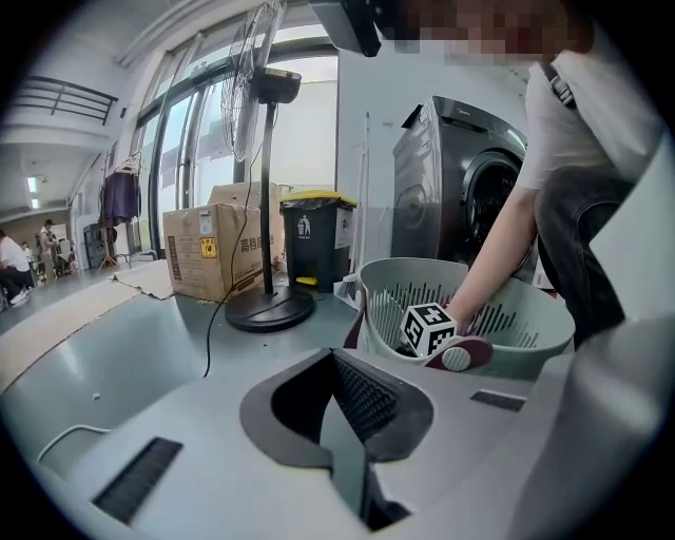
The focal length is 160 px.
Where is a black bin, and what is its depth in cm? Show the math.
Pixel: (317, 218)
Edge pixels: (310, 284), (319, 190)
Span in the image = √((319 - 310)² + (284 - 190)²) = 94 px
Actual span ≈ 50.6 cm
Depth = focal length · actual span / span in the image = 160 · 50.6 / 94 = 86.1 cm
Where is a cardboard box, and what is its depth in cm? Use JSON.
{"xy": [200, 236], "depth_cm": 59.9}
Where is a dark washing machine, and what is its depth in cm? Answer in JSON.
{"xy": [458, 158], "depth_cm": 34.8}
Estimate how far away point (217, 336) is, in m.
0.471
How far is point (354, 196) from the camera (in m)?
1.053
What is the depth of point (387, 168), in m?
0.991
